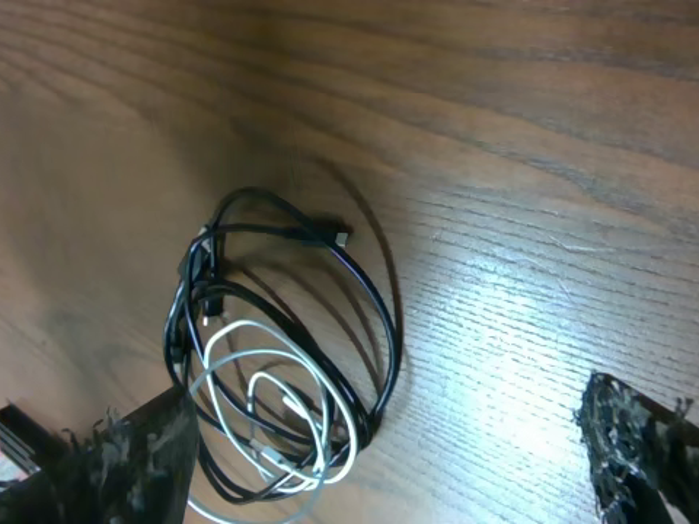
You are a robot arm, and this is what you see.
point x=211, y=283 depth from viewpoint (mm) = 294
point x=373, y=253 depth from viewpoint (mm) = 229
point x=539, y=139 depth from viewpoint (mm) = 172
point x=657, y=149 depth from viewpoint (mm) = 151
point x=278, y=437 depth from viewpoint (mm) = 314
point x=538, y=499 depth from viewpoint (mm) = 217
